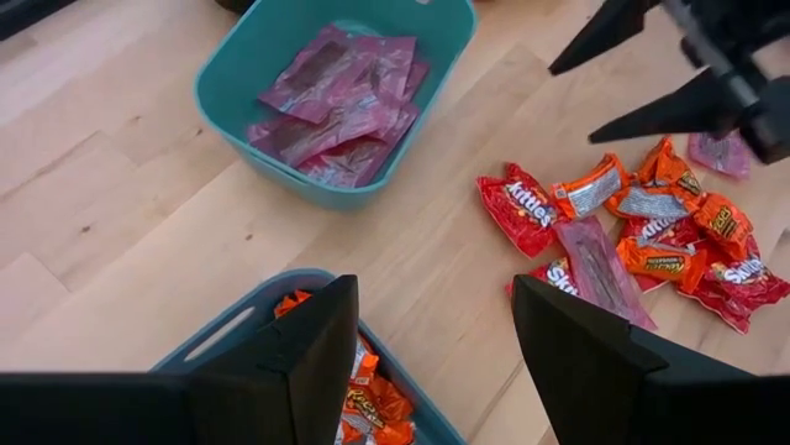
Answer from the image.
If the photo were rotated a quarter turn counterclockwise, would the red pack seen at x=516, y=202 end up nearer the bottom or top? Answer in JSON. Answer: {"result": "top"}
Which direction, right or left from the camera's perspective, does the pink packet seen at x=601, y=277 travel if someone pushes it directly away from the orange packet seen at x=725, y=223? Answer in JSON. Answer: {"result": "left"}
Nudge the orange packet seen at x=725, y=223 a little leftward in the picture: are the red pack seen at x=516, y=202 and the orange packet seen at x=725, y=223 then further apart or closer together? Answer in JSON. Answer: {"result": "closer together"}
